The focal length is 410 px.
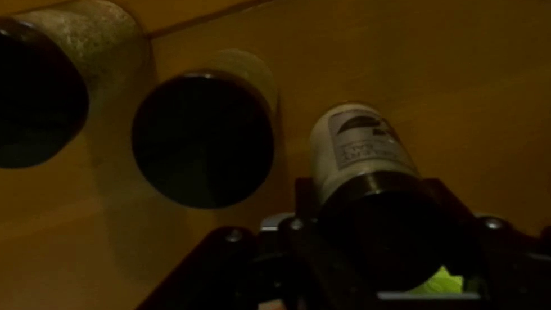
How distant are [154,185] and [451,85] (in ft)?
0.516

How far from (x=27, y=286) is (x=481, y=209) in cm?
27.2

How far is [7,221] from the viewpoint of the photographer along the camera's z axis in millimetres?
240

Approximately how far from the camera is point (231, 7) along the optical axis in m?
0.196

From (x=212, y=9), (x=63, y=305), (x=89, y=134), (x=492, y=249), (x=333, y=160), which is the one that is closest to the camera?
(x=492, y=249)

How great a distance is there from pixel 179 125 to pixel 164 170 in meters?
0.015

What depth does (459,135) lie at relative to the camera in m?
0.218

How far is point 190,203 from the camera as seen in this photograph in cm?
13.1

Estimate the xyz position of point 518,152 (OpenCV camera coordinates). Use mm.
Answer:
(134, -1, 221)

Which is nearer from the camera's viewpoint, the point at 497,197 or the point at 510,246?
the point at 510,246

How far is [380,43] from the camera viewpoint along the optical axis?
0.662 ft

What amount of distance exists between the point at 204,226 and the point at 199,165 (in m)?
0.120

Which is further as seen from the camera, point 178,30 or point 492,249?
point 178,30

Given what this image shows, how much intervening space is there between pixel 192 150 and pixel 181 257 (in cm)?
14.0

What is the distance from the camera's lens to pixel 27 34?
0.120 metres

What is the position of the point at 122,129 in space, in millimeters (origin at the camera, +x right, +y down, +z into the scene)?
(-80, -13, 219)

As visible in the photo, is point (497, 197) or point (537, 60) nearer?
point (537, 60)

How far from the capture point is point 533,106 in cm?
21.2

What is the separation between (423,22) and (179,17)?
118 mm

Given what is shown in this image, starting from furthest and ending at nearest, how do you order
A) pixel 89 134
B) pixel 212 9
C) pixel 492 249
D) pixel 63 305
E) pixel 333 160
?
1. pixel 63 305
2. pixel 89 134
3. pixel 212 9
4. pixel 333 160
5. pixel 492 249

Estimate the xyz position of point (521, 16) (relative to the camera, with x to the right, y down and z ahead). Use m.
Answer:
(0.120, -0.068, 0.196)

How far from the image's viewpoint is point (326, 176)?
0.154 meters

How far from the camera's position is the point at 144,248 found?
0.806 feet
